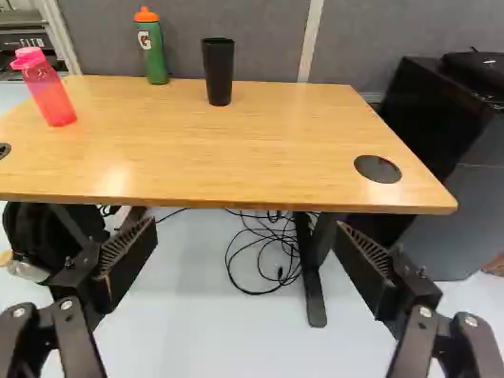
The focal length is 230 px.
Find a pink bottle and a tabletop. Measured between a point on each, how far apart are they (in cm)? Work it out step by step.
Pink bottle: pixel (48, 89), depth ≈ 50.1 cm
Tabletop: pixel (255, 150), depth ≈ 51.0 cm
Difference across the image ≈ 48.6 cm
Depth difference = 51.0 - 50.1 = 0.9 cm
Total distance = √(difference across the image² + depth difference²) = √(48.6² + 0.9²) = 48.6 cm
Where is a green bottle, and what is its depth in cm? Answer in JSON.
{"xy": [152, 49], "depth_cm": 71.8}
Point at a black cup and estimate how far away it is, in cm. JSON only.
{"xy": [218, 69], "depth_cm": 60.7}
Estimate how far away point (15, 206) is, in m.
0.733
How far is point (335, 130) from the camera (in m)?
0.588
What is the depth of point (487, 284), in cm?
96.3
